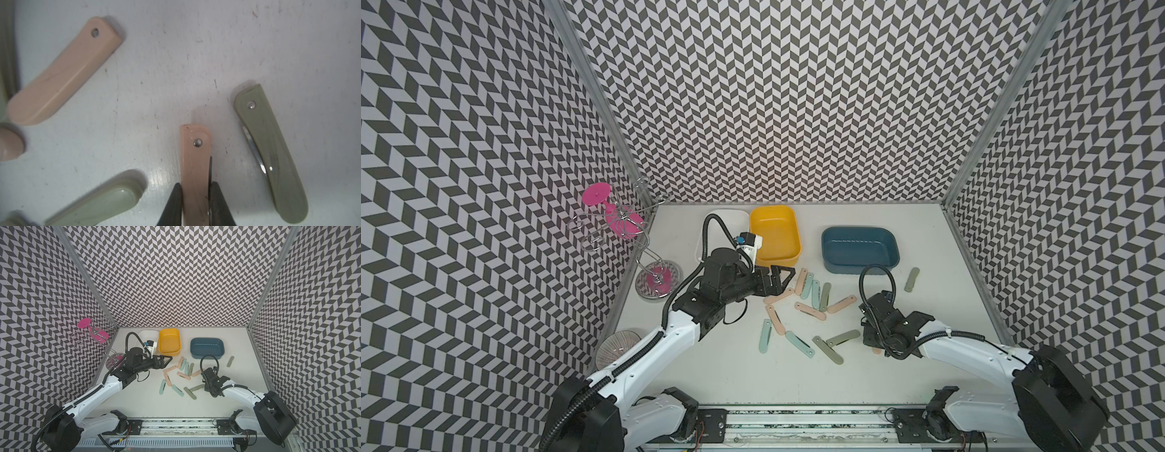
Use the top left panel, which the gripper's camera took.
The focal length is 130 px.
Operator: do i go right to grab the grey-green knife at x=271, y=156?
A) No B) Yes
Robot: B
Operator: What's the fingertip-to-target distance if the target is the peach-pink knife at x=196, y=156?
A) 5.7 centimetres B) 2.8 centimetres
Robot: B
